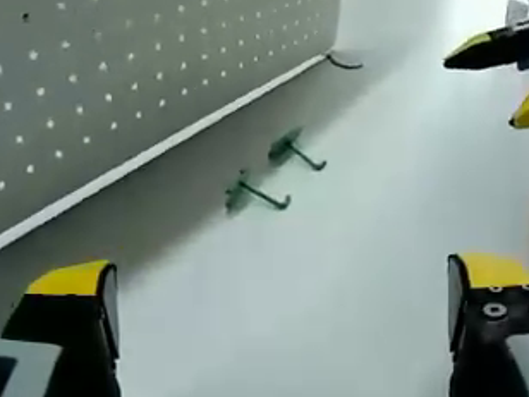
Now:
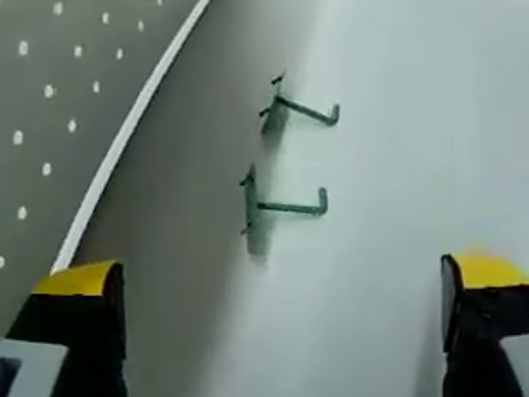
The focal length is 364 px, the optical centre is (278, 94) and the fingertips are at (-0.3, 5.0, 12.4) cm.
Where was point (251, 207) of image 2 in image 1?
[240, 185]
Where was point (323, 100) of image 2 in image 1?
[321, 157]
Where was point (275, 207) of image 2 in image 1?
[255, 192]
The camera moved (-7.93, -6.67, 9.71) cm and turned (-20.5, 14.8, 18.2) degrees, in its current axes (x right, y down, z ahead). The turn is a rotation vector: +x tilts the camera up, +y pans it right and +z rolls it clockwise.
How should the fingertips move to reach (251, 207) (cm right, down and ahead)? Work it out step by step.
Match in image 1: (240, 185)
Lens distortion: small
Without the rotation = (240, 185) rotated by (20.5, -14.8, -18.2) degrees = (154, 78)
Parallax in y = 78 − 207 = -129 px
Pixels from centre = 78 − 94 = -16 px
Depth = (focal length × move down − pixels from centre × move ahead) / parallax = (364 × (-6.67) − (-16) × 9.71) / (-129) = (-2427.88 − (-155.36)) / (-129) = -2272.52 / (-129) = 17.6 cm
Right of the camera ≈ -1.4 cm
Down from the camera ≈ 5.7 cm
From the fingertips = (right, down, depth) − fingertips = (-1.4, 5.7, 17.6) − (-0.3, 5.0, 12.4) = (-1.1, 0.7, 5.2) cm
Between the fingers? no
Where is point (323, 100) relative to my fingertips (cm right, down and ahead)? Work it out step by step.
Match in image 1: (321, 157)
Lens distortion: small
Without the rotation = (321, 157) rotated by (20.5, -14.8, -18.2) degrees = (224, 25)
Parallax in x = 224 − 323 = -99 px
Pixels from centre = 224 − 278 = -54 px
Depth = (focal length × move right − pixels from centre × move ahead) / parallax = (364 × (-7.93) − (-54) × 9.71) / (-99) = (-2886.52 − (-524.34)) / (-99) = -2362.18 / (-99) = 23.9 cm
Right of the camera = (x − centre x) × depth / focal length = (323 − 278) × 23.9 / 364 = 3.0 cm
Down from the camera = (y − centre y) × depth / focal length = (100 − 94) × 23.9 / 364 = 0.4 cm
From the fingertips = (right, down, depth) − fingertips = (3.0, 0.4, 23.9) − (-0.3, 5.0, 12.4) = (3.3, -4.6, 11.5) cm
Between the fingers? no
